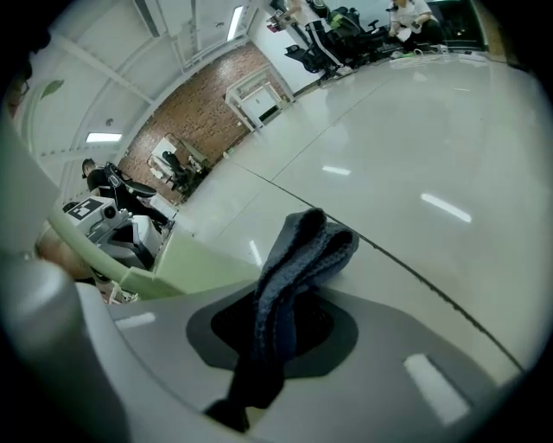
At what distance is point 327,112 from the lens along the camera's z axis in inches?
14.66

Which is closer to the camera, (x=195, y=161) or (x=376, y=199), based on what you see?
(x=376, y=199)

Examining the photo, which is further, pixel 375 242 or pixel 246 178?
pixel 246 178

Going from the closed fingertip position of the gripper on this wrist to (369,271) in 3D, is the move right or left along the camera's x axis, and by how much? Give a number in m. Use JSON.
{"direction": "right", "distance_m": 0.078}

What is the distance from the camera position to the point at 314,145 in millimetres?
272

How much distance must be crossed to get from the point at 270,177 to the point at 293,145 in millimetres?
139

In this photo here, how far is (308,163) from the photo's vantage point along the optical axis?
0.241 metres

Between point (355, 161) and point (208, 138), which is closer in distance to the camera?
point (355, 161)

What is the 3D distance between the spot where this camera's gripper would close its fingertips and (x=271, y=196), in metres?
0.172

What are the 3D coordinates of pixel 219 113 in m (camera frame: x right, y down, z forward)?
(-1.612, -2.852, 2.875)

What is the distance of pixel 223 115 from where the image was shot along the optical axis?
293.8 centimetres

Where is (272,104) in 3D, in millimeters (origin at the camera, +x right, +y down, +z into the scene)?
(-135, -3098, 2932)

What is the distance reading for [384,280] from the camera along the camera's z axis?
7.4 centimetres

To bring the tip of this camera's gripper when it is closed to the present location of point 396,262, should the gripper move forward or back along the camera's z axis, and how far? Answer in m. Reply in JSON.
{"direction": "back", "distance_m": 0.031}

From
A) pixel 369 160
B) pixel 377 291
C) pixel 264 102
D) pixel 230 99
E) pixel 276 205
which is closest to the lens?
pixel 377 291

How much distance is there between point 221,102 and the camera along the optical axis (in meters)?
2.756

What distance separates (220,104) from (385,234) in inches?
174.64

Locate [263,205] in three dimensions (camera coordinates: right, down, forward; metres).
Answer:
(-0.028, -0.023, 0.254)

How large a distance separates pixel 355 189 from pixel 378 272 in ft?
0.311

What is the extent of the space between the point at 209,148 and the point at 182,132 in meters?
0.886

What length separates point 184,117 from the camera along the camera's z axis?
2.558 m

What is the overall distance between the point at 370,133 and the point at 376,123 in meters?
0.042

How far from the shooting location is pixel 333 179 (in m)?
0.171

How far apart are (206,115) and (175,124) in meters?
0.867

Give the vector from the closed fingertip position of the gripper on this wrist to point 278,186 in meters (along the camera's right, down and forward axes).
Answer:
(0.009, -0.115, 0.152)

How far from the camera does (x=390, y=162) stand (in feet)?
0.401

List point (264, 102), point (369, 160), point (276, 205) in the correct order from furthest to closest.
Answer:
point (264, 102), point (276, 205), point (369, 160)
